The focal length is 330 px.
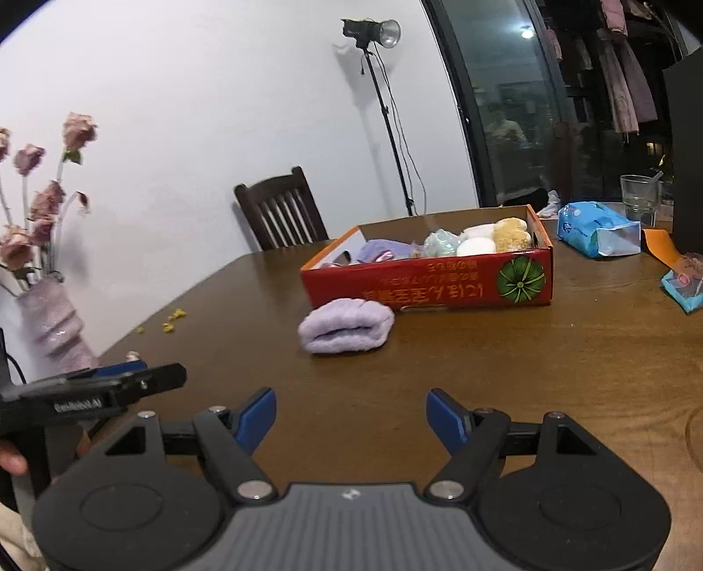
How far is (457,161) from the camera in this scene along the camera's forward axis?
1703 millimetres

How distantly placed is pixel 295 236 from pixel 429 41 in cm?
143.9

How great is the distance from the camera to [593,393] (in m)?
0.207

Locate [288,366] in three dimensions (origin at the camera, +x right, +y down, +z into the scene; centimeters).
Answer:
(-7.5, 5.7, 37.4)

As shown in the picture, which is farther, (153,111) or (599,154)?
(599,154)

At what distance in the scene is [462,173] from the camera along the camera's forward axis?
1731mm

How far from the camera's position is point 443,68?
4.632 ft

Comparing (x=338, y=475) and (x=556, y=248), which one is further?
(x=556, y=248)

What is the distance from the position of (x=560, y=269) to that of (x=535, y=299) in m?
0.116

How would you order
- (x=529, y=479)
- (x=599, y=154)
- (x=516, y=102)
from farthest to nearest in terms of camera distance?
1. (x=599, y=154)
2. (x=516, y=102)
3. (x=529, y=479)

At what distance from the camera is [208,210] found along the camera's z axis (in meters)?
0.930

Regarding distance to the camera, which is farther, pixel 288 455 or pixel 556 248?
pixel 556 248

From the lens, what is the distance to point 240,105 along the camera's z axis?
3.238 ft

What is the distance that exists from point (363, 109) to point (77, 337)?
1910 mm

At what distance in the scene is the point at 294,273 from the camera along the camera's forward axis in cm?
68.4

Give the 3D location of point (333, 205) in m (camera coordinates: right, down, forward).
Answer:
(-0.096, -0.551, 1.545)

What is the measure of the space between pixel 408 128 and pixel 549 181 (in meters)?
0.946

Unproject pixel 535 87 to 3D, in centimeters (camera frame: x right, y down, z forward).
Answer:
(107.3, -135.0, 133.6)

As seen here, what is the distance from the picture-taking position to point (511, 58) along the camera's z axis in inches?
50.68

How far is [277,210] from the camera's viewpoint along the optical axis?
3.729ft

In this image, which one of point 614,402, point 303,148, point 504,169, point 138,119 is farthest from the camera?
point 504,169

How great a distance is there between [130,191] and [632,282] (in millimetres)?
1078

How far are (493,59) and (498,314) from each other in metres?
1.924
